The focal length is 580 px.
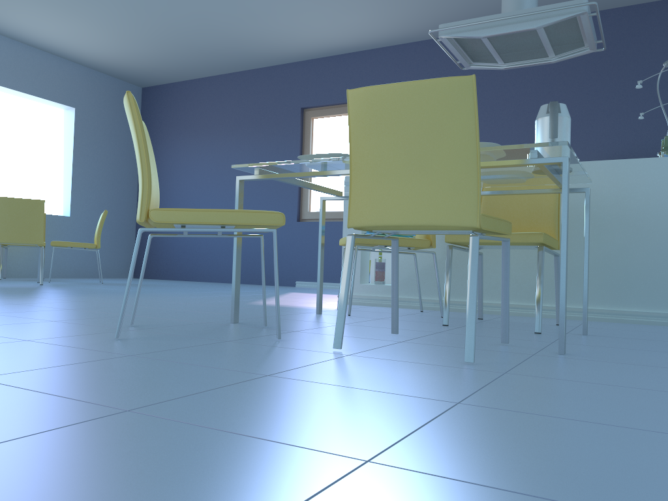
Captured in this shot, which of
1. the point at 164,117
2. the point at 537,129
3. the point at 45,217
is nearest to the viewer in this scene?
the point at 537,129

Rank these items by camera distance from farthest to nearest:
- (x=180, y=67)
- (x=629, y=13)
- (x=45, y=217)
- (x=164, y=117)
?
(x=164, y=117) > (x=180, y=67) > (x=45, y=217) > (x=629, y=13)

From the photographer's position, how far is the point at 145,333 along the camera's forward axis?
5.79 ft

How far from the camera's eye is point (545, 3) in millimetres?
4859

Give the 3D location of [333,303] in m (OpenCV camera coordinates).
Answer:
(0.00, 0.33, 3.64)

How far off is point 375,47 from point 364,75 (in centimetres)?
30

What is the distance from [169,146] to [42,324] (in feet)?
18.8

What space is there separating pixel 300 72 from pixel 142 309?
4.40 meters

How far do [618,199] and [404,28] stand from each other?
328 centimetres

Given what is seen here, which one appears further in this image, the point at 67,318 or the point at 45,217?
the point at 45,217

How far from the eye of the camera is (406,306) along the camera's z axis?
3332 mm

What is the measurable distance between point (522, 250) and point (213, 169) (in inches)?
185

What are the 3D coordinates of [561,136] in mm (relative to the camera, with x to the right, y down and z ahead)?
(776, -390, 1969)

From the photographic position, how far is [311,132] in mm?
6369

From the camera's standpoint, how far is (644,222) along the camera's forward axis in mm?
2779

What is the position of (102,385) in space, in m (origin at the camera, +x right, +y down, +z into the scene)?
(-0.41, 0.24, 1.01)

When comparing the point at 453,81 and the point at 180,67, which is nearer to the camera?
the point at 453,81

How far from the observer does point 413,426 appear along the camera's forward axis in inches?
32.0

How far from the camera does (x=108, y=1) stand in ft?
16.7

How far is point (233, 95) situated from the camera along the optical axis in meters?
6.85

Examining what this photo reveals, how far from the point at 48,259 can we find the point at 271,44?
3.42 m

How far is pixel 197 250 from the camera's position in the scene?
23.0 ft
